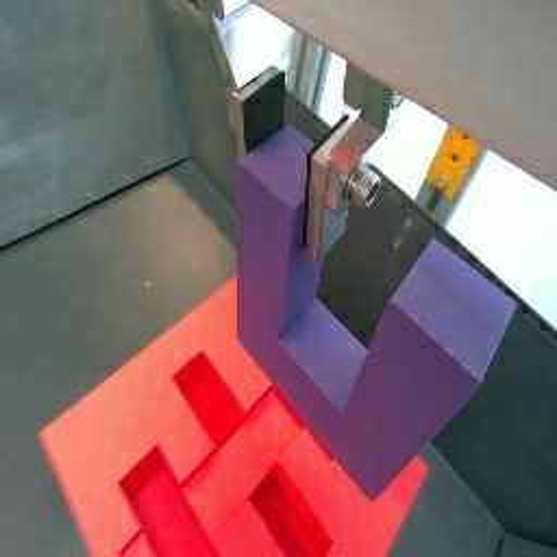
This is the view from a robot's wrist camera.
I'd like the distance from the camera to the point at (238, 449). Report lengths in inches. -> ~11.4in.
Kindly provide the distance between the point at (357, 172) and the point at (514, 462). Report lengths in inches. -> ~13.0in.
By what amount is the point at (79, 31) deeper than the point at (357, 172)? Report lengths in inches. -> ~13.2in.
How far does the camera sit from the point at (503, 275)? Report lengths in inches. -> ~14.0in.
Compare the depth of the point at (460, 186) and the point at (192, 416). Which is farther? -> The point at (460, 186).
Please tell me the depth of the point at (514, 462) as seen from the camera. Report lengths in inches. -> ~12.6in.
